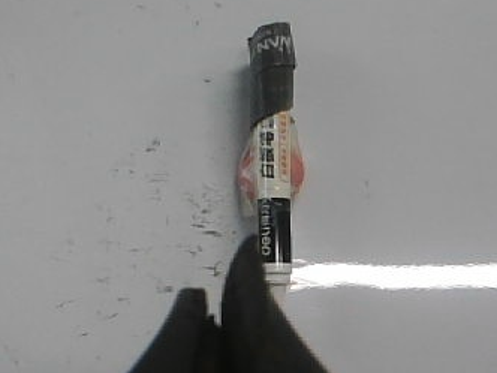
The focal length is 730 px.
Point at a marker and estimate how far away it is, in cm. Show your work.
Position in the image: (271, 164)
Edge pixels: (241, 159), (301, 163)
Size in pixels = sqrt((301 - 241)^2 + (163 - 159)^2) = 60 px
Physical size: about 2.7 cm
Depth = focal length * physical size / size in pixels = 730 * 2.7 / 60 = 32.9 cm
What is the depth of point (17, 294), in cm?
33.4
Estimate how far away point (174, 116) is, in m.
0.35
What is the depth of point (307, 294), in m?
0.33
